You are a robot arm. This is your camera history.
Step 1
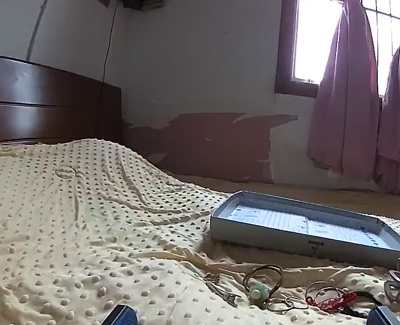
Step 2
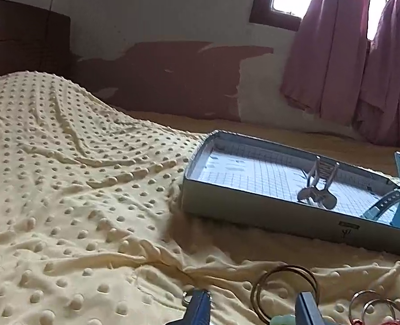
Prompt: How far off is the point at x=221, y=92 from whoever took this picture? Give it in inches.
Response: 48.3 in or so.

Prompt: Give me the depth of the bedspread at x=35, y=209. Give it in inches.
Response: I'd say 9.4 in.

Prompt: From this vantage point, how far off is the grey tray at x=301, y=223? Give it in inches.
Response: It's about 9.3 in away.

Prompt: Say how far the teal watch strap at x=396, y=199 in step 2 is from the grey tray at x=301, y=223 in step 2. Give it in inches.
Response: About 4.7 in apart.

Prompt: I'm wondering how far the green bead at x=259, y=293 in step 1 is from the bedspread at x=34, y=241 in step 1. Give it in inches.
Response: I'd say 12.4 in.

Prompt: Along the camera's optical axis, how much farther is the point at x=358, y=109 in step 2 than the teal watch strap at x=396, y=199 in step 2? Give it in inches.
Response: Around 35.7 in, I think.

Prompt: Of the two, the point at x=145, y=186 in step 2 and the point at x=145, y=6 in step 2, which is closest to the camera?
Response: That's the point at x=145, y=186 in step 2.

